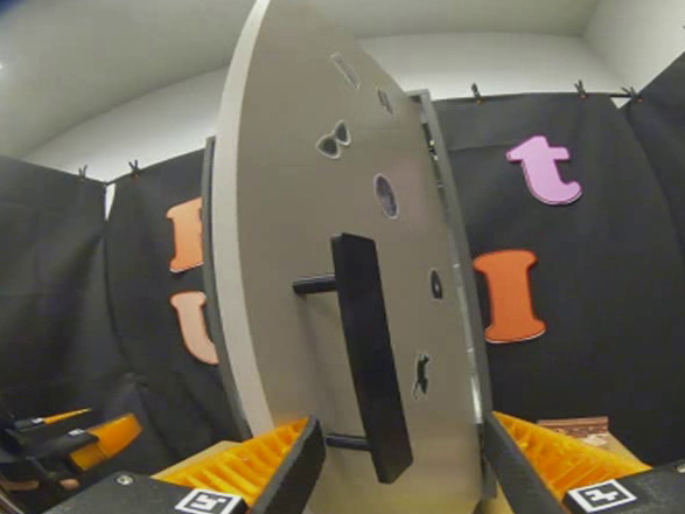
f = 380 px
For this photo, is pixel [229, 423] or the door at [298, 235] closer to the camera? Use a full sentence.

Of pixel [229, 423] and the door at [298, 235], the camera is closer to the door at [298, 235].

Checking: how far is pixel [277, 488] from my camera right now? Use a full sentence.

Looking through the camera, pixel [277, 488] is about 85 mm away.

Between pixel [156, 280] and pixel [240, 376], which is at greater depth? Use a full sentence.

Of pixel [156, 280] and pixel [240, 376], the one sitting further away is pixel [156, 280].

